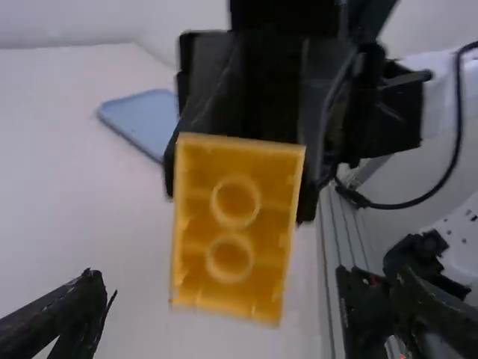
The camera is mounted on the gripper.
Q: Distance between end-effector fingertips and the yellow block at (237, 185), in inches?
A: About 1.6 inches
